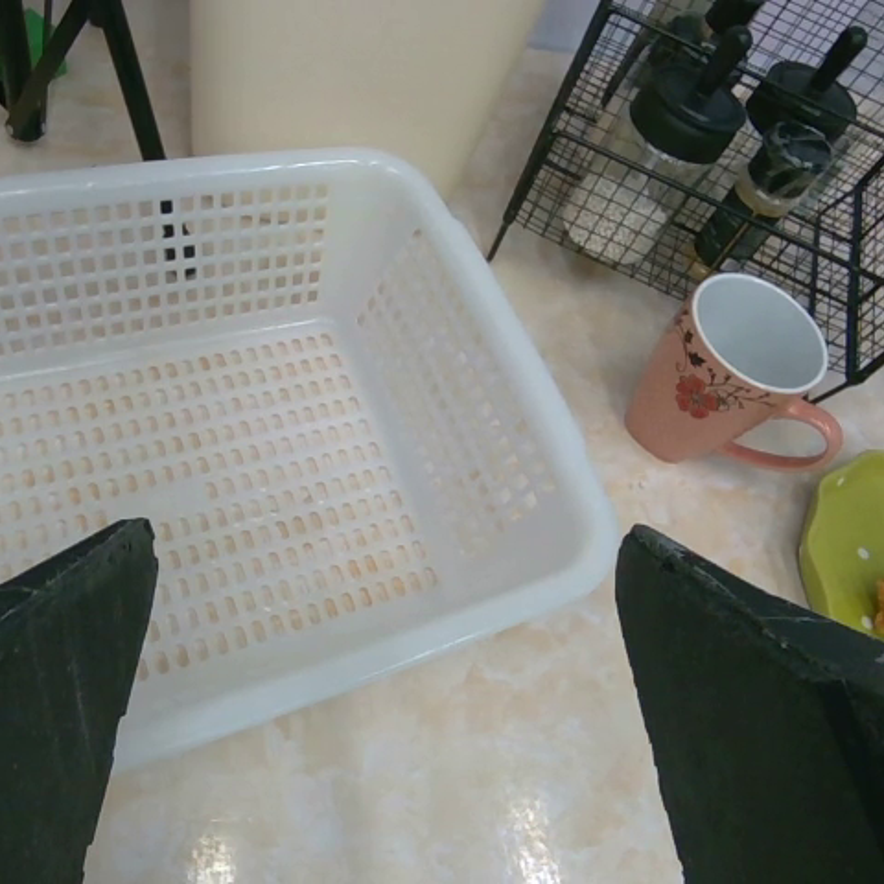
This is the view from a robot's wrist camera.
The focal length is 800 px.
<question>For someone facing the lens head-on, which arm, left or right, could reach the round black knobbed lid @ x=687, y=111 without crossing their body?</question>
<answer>Left</answer>
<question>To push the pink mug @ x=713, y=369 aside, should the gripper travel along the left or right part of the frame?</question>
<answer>Right</answer>
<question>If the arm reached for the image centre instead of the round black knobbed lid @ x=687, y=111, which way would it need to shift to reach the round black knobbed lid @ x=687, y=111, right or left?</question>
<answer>Right</answer>
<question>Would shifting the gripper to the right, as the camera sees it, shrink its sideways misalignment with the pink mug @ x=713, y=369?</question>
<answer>Yes</answer>
